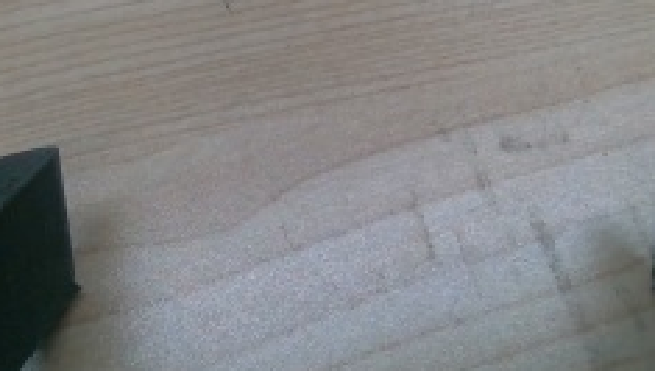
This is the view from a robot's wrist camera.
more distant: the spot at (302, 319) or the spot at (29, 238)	spot at (302, 319)
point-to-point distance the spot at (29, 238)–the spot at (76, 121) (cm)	4.0
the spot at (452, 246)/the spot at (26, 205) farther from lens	spot at (452, 246)
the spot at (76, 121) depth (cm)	10.8
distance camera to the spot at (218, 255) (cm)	10.0
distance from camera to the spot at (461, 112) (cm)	11.1
